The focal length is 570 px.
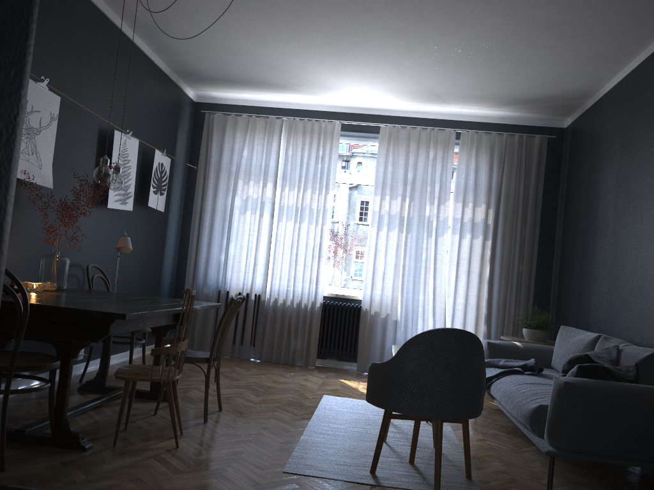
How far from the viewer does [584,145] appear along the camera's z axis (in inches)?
223

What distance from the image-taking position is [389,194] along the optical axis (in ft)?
20.7

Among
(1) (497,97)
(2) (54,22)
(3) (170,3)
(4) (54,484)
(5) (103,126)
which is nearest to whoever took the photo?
(4) (54,484)

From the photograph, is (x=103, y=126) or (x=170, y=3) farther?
(x=103, y=126)

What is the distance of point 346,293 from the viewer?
263 inches

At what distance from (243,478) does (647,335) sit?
2.94m

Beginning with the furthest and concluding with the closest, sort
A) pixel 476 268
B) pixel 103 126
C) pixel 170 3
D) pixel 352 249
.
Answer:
pixel 352 249 > pixel 476 268 > pixel 103 126 > pixel 170 3

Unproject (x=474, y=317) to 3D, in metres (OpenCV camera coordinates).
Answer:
(1.61, 0.69, 6.15)

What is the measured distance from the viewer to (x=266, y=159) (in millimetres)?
6448

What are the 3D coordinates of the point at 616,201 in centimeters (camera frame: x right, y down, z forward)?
(240, -43, 470)

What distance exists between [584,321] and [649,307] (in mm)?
1263

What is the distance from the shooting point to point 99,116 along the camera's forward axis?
446 cm

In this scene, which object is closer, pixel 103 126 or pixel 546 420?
pixel 546 420

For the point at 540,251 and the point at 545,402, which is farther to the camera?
the point at 540,251

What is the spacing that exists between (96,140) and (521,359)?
159 inches

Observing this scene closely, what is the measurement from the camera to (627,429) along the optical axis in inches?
112

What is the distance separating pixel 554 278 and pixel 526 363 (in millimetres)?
2173

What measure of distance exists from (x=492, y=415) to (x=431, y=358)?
229 centimetres

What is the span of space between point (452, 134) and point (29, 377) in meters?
4.87

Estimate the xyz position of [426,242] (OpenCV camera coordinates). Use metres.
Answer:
(1.10, -0.12, 6.21)

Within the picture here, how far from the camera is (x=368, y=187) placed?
6733 mm

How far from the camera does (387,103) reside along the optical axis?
629cm

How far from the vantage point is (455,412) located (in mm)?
2806
